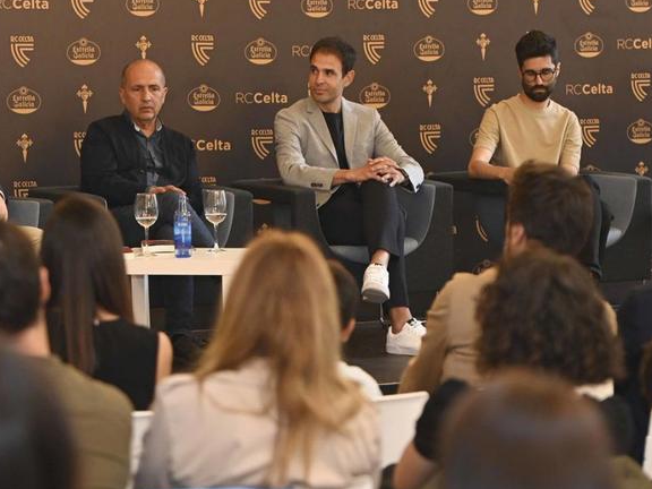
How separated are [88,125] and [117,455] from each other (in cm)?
772

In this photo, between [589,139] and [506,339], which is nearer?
[506,339]

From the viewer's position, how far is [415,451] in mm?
4551

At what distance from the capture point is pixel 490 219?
11.8 m

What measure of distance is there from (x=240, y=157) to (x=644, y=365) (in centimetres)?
767

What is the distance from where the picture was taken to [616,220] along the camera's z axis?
12.1 m

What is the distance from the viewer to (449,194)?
11848mm

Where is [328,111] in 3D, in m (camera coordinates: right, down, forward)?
(0.01, -0.62, 11.89)

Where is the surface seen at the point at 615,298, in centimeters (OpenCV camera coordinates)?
(150, 28, 1324)

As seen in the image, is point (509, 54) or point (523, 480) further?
point (509, 54)

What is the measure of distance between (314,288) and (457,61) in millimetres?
8771

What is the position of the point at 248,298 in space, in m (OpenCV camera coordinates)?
(-0.13, 0.09, 4.36)

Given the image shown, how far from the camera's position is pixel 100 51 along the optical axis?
12127mm

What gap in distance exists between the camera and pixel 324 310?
4337mm

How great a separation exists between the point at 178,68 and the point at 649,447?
7.59m

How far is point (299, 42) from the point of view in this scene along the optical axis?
1259 centimetres

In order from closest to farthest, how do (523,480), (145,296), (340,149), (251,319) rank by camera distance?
(523,480) < (251,319) < (145,296) < (340,149)

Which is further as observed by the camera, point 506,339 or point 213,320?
point 213,320

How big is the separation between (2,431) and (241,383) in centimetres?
231

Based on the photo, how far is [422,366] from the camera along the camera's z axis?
5906mm

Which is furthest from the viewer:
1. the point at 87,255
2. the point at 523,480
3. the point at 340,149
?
the point at 340,149

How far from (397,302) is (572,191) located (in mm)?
5004

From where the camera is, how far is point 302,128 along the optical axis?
38.7 ft
